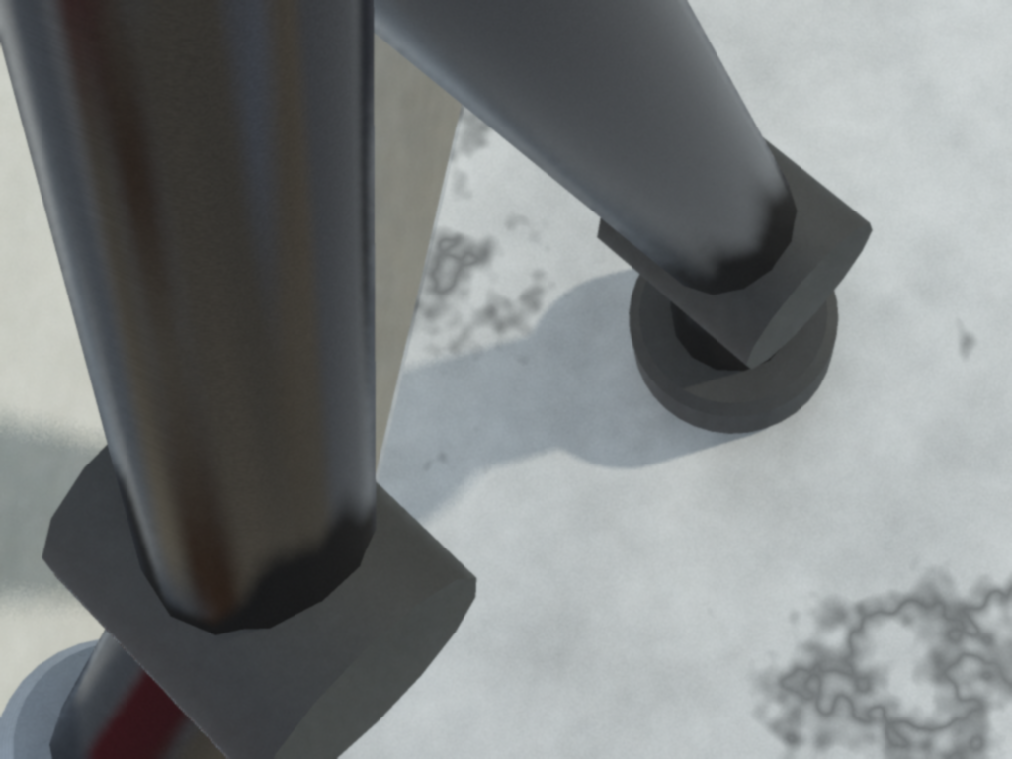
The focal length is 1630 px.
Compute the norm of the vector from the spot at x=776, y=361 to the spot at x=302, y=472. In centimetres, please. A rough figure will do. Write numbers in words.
thirty-five centimetres
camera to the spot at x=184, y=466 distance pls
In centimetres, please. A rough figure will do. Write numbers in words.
twenty-four centimetres
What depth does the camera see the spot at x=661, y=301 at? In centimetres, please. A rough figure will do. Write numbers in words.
fifty-eight centimetres
